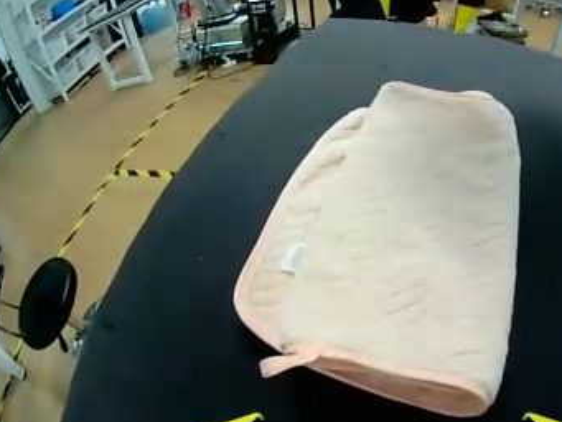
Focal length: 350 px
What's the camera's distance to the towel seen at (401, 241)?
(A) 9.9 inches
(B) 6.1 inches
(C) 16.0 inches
A
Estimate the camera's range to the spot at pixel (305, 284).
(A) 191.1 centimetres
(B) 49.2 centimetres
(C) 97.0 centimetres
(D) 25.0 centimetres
D
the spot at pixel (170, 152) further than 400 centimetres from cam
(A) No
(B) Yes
A
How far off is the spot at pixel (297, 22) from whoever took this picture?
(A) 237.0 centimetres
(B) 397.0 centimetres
A
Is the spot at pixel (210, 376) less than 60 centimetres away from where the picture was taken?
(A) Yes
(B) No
A
